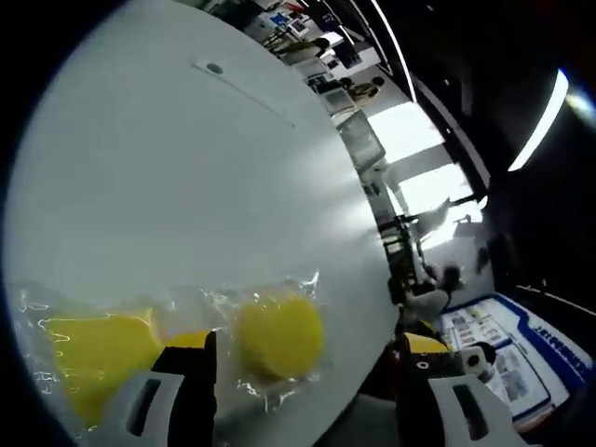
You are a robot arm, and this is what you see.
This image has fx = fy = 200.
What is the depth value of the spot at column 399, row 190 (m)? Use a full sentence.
The spot at column 399, row 190 is at a depth of 3.777 m.
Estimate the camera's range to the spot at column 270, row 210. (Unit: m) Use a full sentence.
The spot at column 270, row 210 lies at roughly 0.243 m from the camera.
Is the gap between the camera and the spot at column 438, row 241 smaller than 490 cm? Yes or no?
yes
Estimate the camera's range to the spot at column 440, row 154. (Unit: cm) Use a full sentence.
Relative to the camera, the spot at column 440, row 154 sits at a depth of 329.2 cm.
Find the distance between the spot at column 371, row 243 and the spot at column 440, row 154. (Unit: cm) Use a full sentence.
A string stretched from the spot at column 371, row 243 to the spot at column 440, row 154 would measure 425.2 cm.
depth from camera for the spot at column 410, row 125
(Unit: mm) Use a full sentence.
From the lens, the spot at column 410, row 125 is about 3575 mm away.
